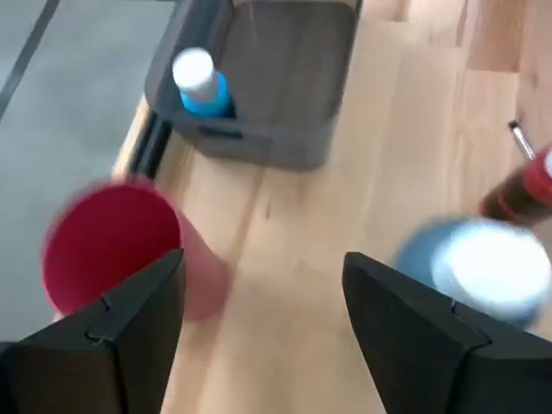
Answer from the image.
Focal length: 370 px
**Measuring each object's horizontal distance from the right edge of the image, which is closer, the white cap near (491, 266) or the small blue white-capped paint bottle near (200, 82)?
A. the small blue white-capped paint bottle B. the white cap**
B. the white cap

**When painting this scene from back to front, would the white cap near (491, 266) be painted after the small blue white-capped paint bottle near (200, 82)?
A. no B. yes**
B. yes

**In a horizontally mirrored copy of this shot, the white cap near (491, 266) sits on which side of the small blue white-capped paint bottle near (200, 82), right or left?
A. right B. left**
B. left

